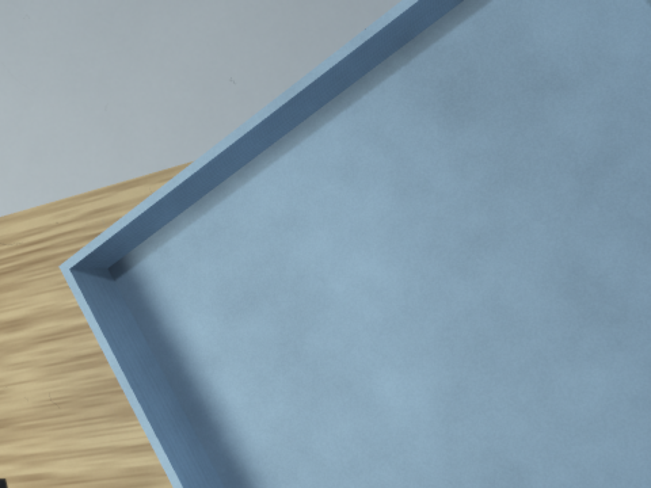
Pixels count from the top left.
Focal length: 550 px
How far do you reckon point (419, 214) is from the tray near (456, 262) (inches)? No need to be exact. Don't use digits.
Answer: one inch
What depth does the camera see the tray near (456, 262) at (inches)? No need to be exact. Don't use digits.
Answer: eight inches
Check whether the distance from the camera to point (285, 122) is below 5 inches.
Answer: no
Estimate the camera's range to point (461, 140). (Unit: inches) No need to be exact. Don't use digits.
Answer: eight inches
So how far is point (145, 224) from point (323, 426) (inches)? No need to be exact. Don't use digits.
Answer: four inches
Need depth of point (486, 193) from the camera. (Unit: inches) No need to be exact. Don't use digits.
Answer: eight inches
How far does the camera sit from point (419, 214) (inches)? No need to be exact. Don't use digits.
Answer: eight inches
Could you tell me how far apart point (486, 193) and point (281, 119) really are (inches)? No need to be exact. Don't use digits.
Answer: three inches
